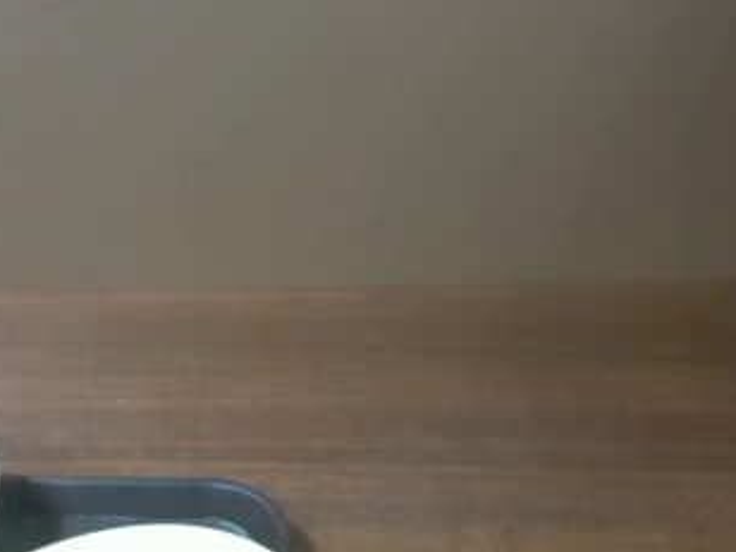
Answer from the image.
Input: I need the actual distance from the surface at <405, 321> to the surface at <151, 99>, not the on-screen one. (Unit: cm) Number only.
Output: 24.6
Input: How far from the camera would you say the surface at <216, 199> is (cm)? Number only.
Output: 60.1
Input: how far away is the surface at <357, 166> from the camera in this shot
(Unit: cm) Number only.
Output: 59.0
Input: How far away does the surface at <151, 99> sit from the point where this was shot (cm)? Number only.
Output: 56.9
